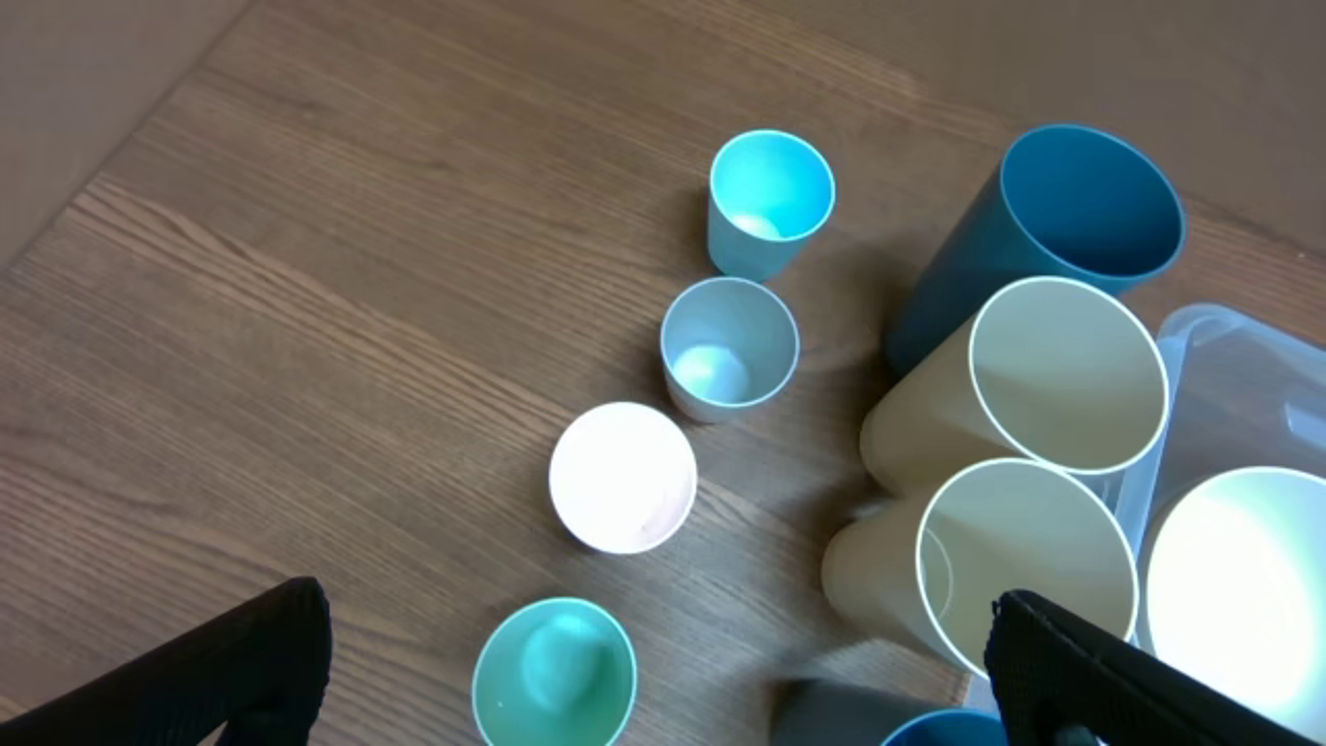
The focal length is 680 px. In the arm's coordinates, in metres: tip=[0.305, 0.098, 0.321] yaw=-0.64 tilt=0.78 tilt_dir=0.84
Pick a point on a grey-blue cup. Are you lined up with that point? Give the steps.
Grey-blue cup: pixel (730, 340)
Where the gripper would land if lowered vertically: (613, 601)
Gap right in the picture: about 0.070 m
Gap up in the picture: about 0.162 m
Picture right, in the arm's axes = (cos(yaw), sin(yaw)) = (cos(-0.64), sin(-0.64)) = (0.802, -0.597)
Picture up, in the arm's axes = (-sin(yaw), cos(yaw)) = (0.597, 0.802)
Move = gap right * picture right + gap up * picture up = 0.070 * (0.802, -0.597) + 0.162 * (0.597, 0.802) = (0.153, 0.088) m
Target = tip + move = (0.305, 0.098) + (0.153, 0.088) = (0.458, 0.186) m
Length of the move = sqrt(0.153^2 + 0.088^2) = 0.177 m
Lined up (within 0.02 m)? 0.177 >= 0.02, so no
